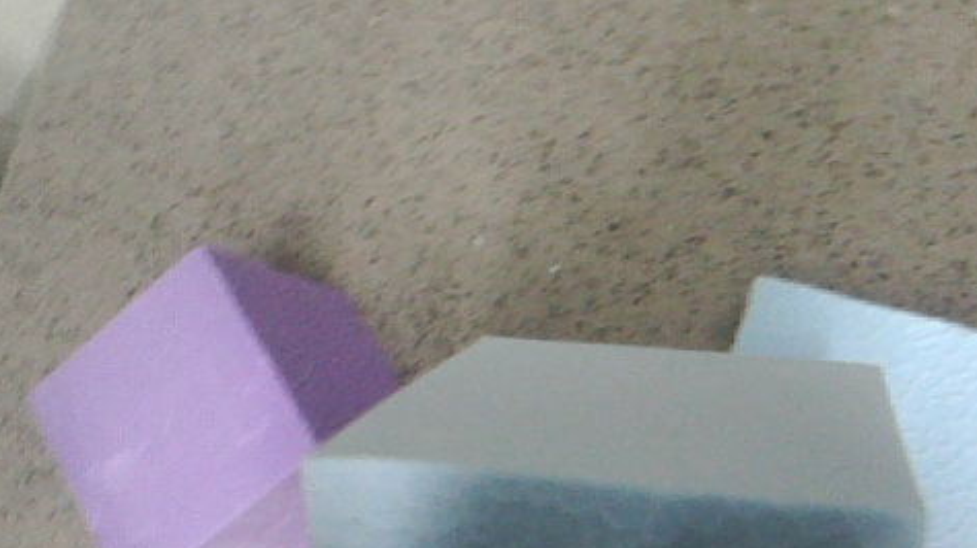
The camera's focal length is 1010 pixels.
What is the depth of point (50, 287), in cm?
32.5
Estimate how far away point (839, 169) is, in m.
0.253
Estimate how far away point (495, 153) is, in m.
0.283
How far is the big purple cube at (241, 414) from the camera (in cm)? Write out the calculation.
Actual size ≈ 8.4 cm
Edges: (97, 536), (358, 318)
Size in pixels = √((358 - 97)² + (536 - 318)²) = 340 px
Depth = focal length × actual size / size in pixels = 1010 × 8.4 / 340 = 25.0 cm
